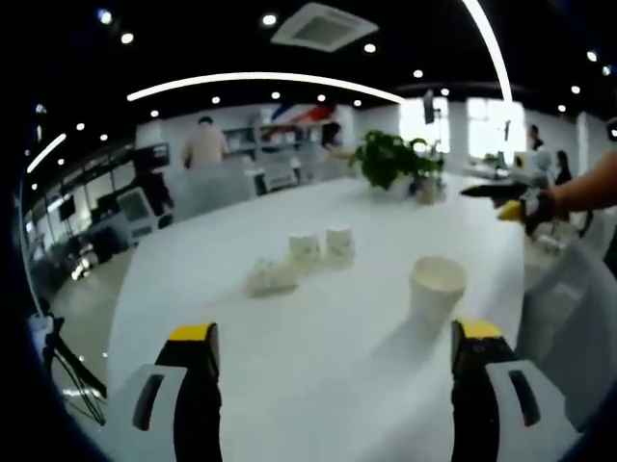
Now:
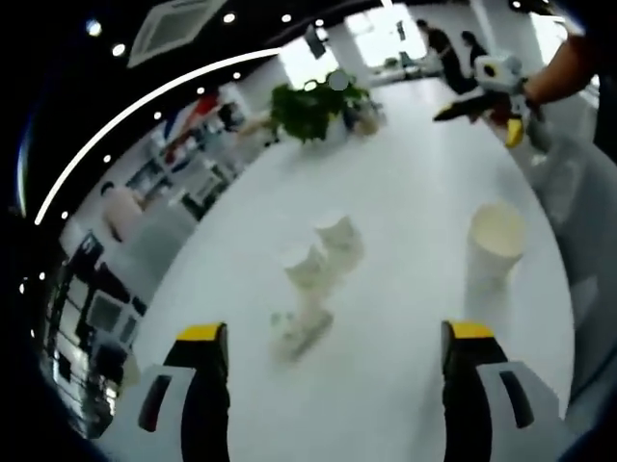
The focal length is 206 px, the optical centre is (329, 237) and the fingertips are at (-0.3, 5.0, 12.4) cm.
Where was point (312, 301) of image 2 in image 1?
[292, 268]
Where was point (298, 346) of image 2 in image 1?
[262, 288]
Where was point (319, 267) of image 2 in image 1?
[311, 250]
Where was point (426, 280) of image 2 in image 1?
[378, 303]
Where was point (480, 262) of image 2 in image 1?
[416, 296]
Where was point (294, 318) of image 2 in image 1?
[272, 266]
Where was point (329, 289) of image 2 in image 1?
[309, 272]
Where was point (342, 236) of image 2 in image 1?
[339, 242]
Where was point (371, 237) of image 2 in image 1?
[363, 261]
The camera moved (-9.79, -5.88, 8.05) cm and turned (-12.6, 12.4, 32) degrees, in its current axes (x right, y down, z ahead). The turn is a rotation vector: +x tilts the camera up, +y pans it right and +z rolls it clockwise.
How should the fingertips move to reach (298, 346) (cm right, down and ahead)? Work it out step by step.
In image 1: (262, 288)
Lens distortion: too large to triangulate
Depth ≈ 25.8 cm
Right of the camera ≈ -4.4 cm
Down from the camera ≈ 15.3 cm
Offset = (right, down, depth) − fingertips = (-4.4, 15.3, 25.8) − (-0.3, 5.0, 12.4) = (-4.1, 10.3, 13.4) cm
Would closing now pinch that exact spot? no
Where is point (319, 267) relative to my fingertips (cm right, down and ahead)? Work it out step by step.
In image 1: (311, 250)
Lens distortion: small
Without the rotation = (311, 250) rotated by (12.6, -12.4, -32) degrees = (264, 227)
Disparity in x = 264 − 319 = -55 px
Pixels from centre = 264 − 329 = -65 px
Depth = (focal length × move right − pixels from centre × move ahead) ÷ disparity = (206 × (-9.79) − (-65) × 8.05) ÷ (-55) = (-2016.74 − (-523.25)) ÷ (-55) = -1493.49 ÷ (-55) = 27.2 cm
Right of the camera = (x − centre x) × depth ÷ focal length = (319 − 329) × 27.2 ÷ 206 = -1.3 cm
Down from the camera = (y − centre y) × depth ÷ focal length = (267 − 237) × 27.2 ÷ 206 = 4.0 cm
Offset = (right, down, depth) − fingertips = (-1.3, 4.0, 27.2) − (-0.3, 5.0, 12.4) = (-1.0, -1.0, 14.8) cm
Would closing now pinch that exact spot? no
